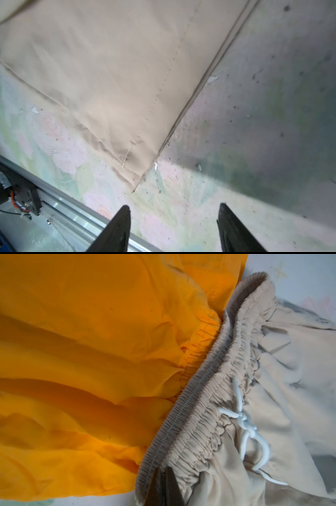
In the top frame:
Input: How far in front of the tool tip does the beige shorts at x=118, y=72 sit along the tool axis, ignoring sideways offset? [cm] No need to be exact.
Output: approximately 6 cm
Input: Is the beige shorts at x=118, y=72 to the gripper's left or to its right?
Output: left
